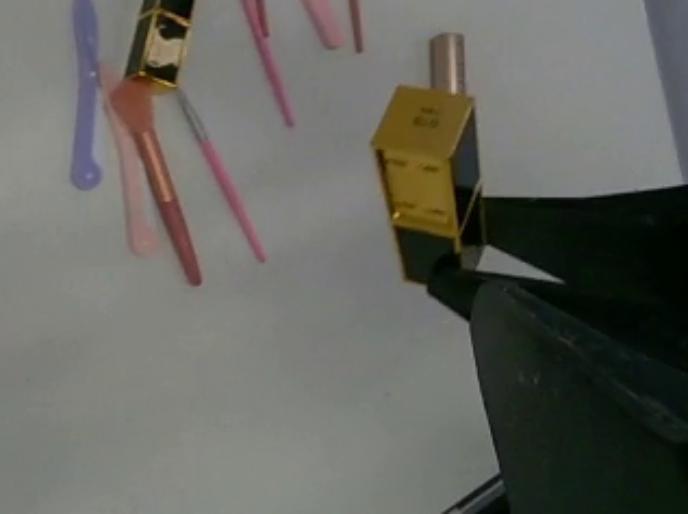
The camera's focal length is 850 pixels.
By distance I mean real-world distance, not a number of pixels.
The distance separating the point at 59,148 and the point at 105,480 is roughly 17.2 centimeters.
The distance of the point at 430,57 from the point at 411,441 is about 25.5 centimeters.
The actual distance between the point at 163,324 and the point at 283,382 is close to 8.6 centimeters.
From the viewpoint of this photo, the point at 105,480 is 43.5 centimeters away.
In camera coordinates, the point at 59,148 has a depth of 41.8 centimeters.
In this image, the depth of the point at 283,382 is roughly 50.3 centimeters.
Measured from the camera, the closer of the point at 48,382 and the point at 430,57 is the point at 48,382.
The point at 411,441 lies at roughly 56.5 centimeters from the camera.
